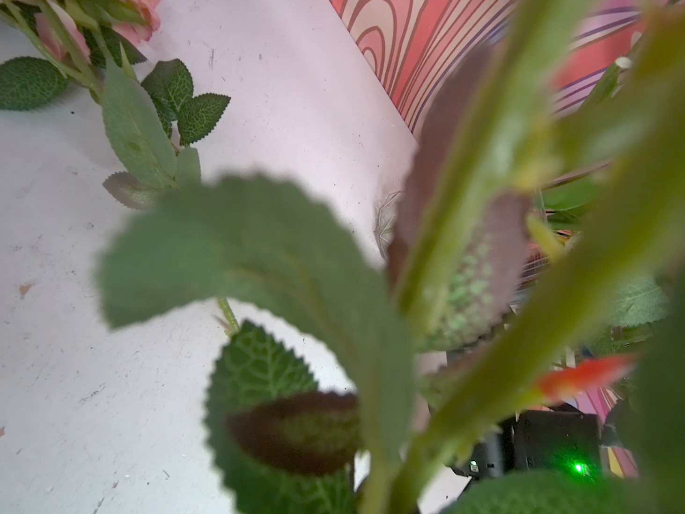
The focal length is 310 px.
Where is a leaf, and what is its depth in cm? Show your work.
Location: (24, 85)
Edge pixels: (24, 56), (24, 110)
Size in the image = 110 − 56 = 54 px
Real size ≈ 2.6 cm
Distance from the camera = focal length × real size / size in the image = 310 × 2.6 / 54 = 14.9 cm
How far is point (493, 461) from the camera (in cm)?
29.0
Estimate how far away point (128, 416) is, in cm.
17.5
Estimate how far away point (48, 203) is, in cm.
16.2
